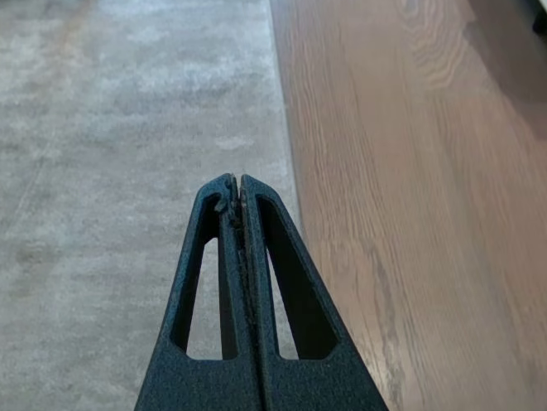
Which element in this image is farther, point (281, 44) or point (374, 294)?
point (281, 44)

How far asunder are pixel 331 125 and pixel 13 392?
0.70m

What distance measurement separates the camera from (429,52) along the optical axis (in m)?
1.15

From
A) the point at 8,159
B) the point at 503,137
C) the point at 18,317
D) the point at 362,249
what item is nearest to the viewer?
the point at 18,317

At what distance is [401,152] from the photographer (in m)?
0.99

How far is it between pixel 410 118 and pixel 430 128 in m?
0.04

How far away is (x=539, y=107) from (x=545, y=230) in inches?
11.08

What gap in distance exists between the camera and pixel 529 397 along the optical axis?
0.75 meters

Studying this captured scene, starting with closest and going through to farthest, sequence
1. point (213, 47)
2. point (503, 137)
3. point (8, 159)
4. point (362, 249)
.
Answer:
point (362, 249)
point (8, 159)
point (503, 137)
point (213, 47)

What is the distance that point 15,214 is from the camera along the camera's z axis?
0.87 metres

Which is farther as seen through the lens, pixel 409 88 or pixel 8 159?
pixel 409 88

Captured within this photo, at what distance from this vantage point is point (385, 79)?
3.615ft

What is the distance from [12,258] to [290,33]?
73.3 cm

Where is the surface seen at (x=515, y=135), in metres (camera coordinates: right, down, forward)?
(0.421, -0.121, 1.026)

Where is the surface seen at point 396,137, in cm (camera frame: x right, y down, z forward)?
(21.5, -11.9, 101.4)

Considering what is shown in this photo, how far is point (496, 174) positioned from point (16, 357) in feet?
2.73

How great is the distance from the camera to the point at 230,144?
981 millimetres

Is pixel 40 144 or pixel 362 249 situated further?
pixel 40 144

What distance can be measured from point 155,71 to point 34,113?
260 millimetres

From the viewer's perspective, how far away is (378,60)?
3.718ft

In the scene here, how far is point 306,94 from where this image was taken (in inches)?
42.10

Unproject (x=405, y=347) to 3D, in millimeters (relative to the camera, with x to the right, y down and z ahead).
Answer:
(181, 202, 785)

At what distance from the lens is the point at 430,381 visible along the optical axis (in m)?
0.76
